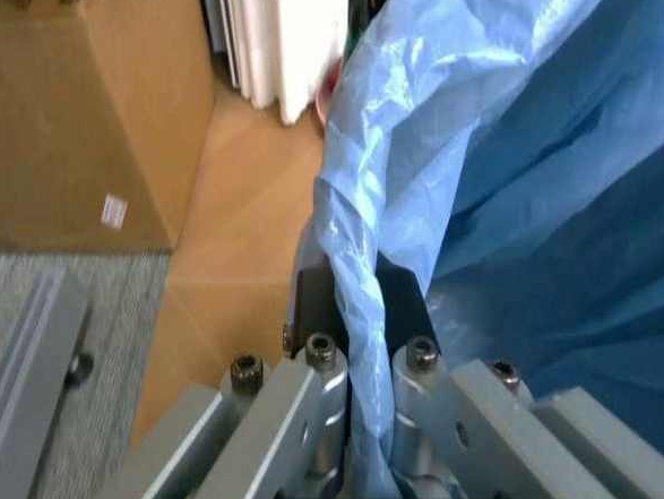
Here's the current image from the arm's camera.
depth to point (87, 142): 0.444 m
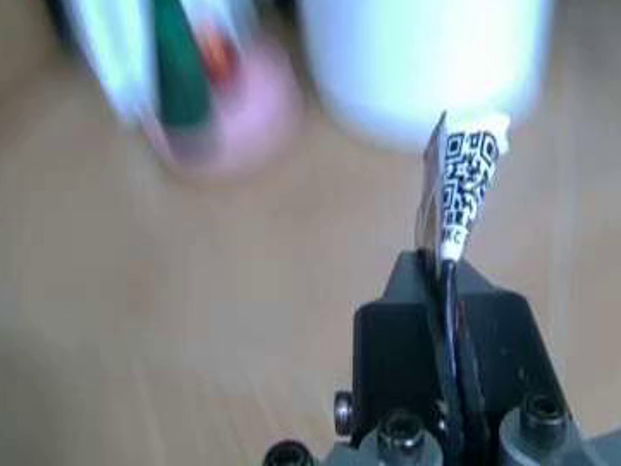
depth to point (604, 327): 0.462 m
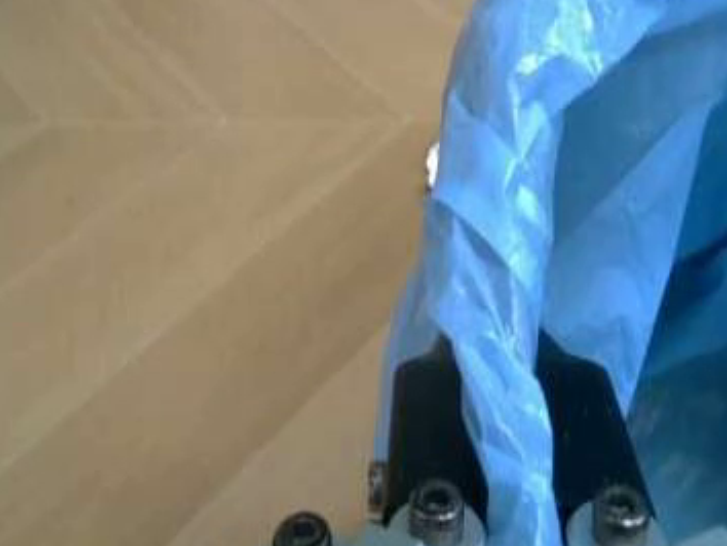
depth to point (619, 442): 0.103 m
